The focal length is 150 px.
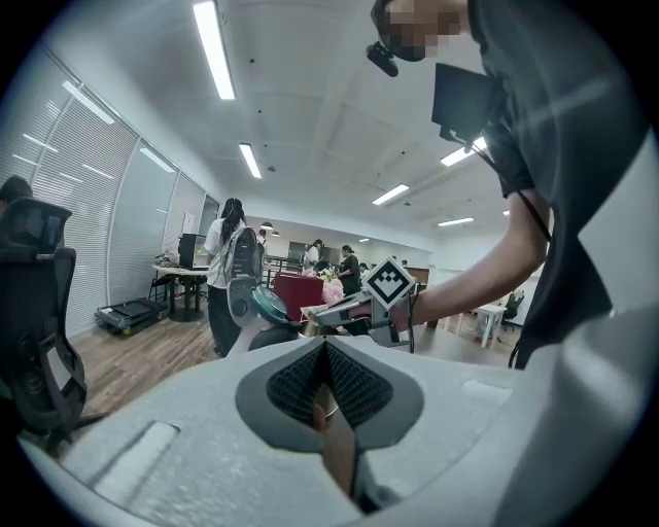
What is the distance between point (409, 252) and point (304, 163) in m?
5.23

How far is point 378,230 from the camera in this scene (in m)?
5.31

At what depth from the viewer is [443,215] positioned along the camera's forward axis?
482.1cm

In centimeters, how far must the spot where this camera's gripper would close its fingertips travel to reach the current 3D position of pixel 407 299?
19.7

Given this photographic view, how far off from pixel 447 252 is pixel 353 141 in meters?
5.34

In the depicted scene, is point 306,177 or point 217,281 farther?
point 306,177

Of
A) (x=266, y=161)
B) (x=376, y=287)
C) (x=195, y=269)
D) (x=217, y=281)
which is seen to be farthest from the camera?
(x=266, y=161)

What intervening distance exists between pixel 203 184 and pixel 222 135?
3.992ft

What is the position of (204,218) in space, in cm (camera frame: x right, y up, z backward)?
(-331.6, 113.6, -353.9)

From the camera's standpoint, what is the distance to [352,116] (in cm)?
225.3

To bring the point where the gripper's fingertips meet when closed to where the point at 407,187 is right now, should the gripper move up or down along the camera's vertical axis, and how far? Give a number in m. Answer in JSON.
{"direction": "up", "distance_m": 1.528}

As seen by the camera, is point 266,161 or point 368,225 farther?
point 368,225

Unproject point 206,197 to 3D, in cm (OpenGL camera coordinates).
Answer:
(-297.0, 157.2, -315.2)

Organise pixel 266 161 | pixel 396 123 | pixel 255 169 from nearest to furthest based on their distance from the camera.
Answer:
pixel 396 123 → pixel 255 169 → pixel 266 161

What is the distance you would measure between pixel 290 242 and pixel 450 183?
5.08m

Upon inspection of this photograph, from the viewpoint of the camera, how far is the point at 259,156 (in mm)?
3626

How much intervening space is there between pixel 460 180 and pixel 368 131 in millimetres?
2556

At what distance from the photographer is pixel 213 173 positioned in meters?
3.12

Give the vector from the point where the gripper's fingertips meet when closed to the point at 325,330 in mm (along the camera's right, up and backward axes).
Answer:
(-9, -85, -180)

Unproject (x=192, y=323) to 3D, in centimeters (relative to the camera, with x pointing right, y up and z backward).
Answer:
(-185.3, -87.8, -167.1)

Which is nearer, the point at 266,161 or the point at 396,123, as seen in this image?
the point at 396,123

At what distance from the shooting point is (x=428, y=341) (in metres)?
0.69

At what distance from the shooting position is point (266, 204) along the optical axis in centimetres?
442.6

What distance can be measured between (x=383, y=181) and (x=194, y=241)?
4.62m

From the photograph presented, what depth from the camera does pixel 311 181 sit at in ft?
15.32

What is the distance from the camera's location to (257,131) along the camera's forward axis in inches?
103.09

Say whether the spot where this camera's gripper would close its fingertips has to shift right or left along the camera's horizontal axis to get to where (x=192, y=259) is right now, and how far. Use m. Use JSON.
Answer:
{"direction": "left", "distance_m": 1.765}
